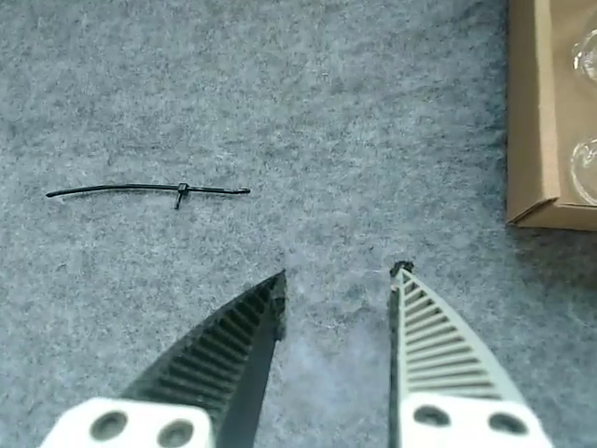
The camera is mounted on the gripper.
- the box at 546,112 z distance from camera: 5.8 in
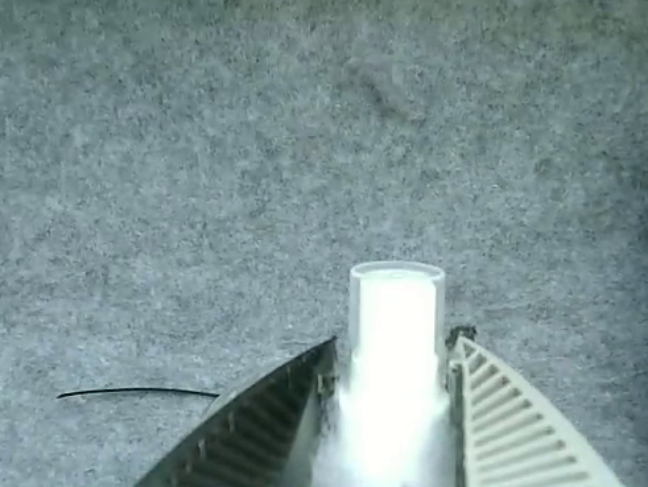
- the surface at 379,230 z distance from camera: 9.2 in
